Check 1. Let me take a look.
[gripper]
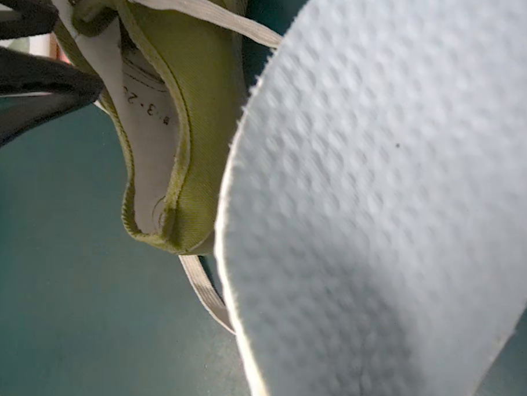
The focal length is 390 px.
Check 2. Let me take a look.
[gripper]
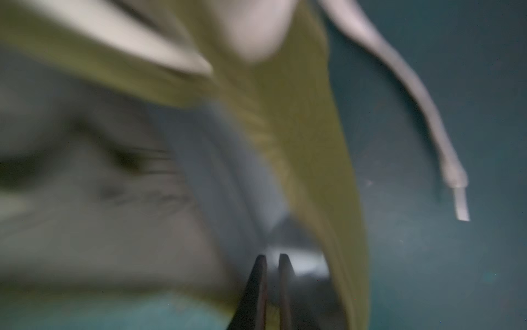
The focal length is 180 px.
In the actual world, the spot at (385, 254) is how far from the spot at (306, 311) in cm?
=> approx. 10.9 centimeters
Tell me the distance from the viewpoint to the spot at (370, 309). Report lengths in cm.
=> approx. 15.0 centimeters
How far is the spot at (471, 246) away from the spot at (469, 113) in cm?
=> approx. 9.2 centimeters
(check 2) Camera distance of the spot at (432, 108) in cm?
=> approx. 11.6 centimeters
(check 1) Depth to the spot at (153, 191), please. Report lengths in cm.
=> approx. 25.2 centimeters
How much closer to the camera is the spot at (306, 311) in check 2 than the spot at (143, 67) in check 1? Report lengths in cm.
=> 18.2 centimeters
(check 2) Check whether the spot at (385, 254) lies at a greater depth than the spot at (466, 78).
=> yes
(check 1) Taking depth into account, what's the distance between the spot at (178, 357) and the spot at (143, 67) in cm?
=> approx. 18.2 centimeters
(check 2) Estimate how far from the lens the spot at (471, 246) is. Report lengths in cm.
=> approx. 13.6 centimeters
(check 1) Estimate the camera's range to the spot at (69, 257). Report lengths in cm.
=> approx. 35.7 centimeters
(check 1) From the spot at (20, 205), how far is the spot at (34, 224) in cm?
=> approx. 2.3 centimeters
